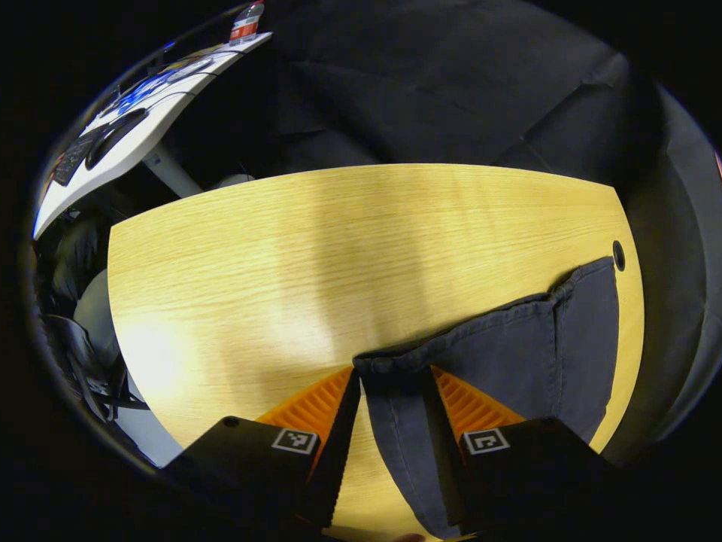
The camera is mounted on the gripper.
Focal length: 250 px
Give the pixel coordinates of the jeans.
(519, 354)
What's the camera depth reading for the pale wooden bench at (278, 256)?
6.2 inches.
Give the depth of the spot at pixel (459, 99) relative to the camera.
14.8 inches.
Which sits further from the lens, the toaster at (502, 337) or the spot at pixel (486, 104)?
Not in this picture.
